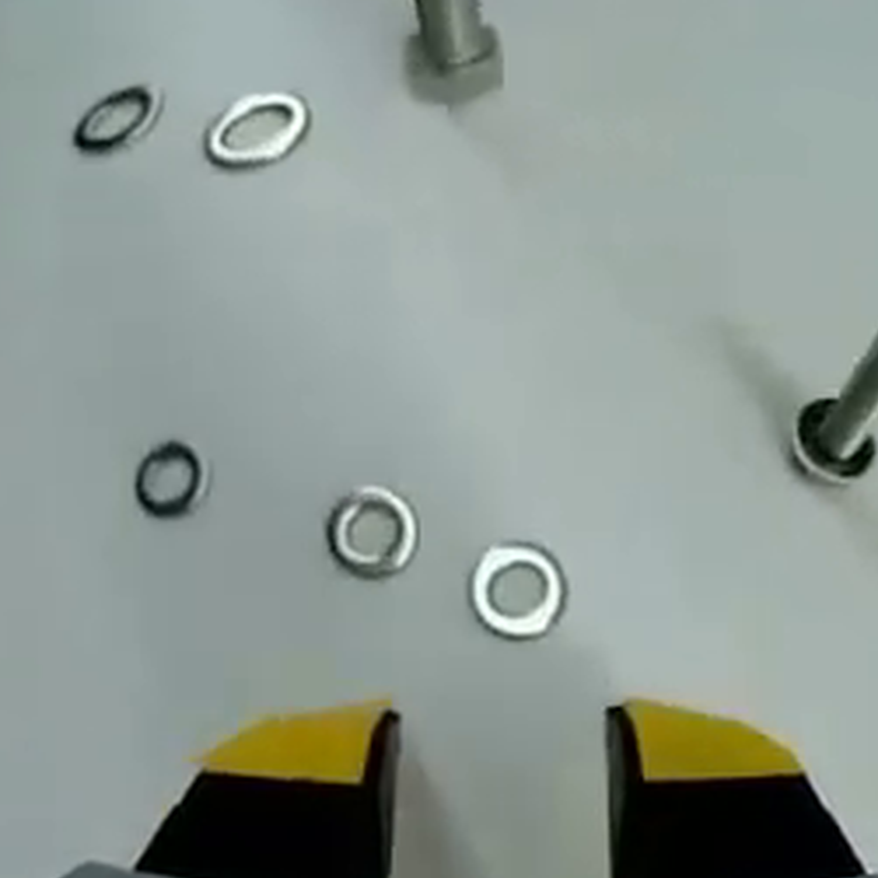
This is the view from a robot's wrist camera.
the small washer @ (505,561) width, estimated ... 1.8 cm
range the large bolt @ (834,442) to the small washer @ (505,561) ... 7.2 cm
the large bolt @ (834,442) distance to camera ... 14.1 cm
lens-to-small washer @ (505,561) distance ... 14.7 cm
